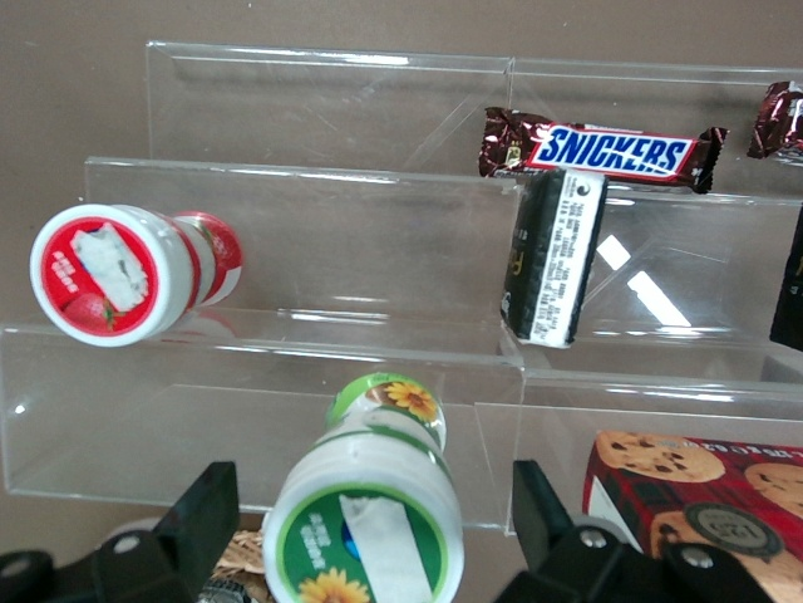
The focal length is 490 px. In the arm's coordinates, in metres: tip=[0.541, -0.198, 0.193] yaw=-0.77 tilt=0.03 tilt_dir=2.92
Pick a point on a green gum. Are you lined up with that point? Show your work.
Green gum: pixel (370, 510)
Going straight down, the gripper lands at: (376, 468)
Gap right in the image ≈ 0.001 m
Gap up in the image ≈ 0.004 m
Image right, in the arm's axes = (cos(yaw), sin(yaw)) = (cos(-0.77), sin(-0.77)) = (0.718, -0.696)
Image up, in the arm's axes = (-sin(yaw), cos(yaw)) = (0.696, 0.718)
Move = gap right × image right + gap up × image up = 0.001 × (0.718, -0.696) + 0.004 × (0.696, 0.718) = (0.004, 0.002) m
Goal = tip + move = (0.541, -0.198) + (0.004, 0.002) = (0.545, -0.196) m
Length of the move = √(0.004² + 0.002²) = 0.004 m
Lined up (within 0.02 m)? 0.004 < 0.02, so yes
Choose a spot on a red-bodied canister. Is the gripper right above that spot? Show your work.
Red-bodied canister: pixel (127, 270)
Going straight down, the gripper lands at: (376, 468)
Gap right in the image ≈ -0.094 m
Gap up in the image ≈ 0.064 m
Image right, in the arm's axes = (cos(yaw), sin(yaw)) = (cos(-0.77), sin(-0.77)) = (0.718, -0.696)
Image up, in the arm's axes = (-sin(yaw), cos(yaw)) = (0.696, 0.718)
Move = gap right × image right + gap up × image up = -0.094 × (0.718, -0.696) + 0.064 × (0.696, 0.718) = (-0.023, 0.111) m
Goal = tip + move = (0.541, -0.198) + (-0.023, 0.111) = (0.518, -0.087) m
Length of the move = √((-0.023)² + 0.111²) = 0.113 m
Lined up (within 0.02 m)? 0.113 ≥ 0.02, so no
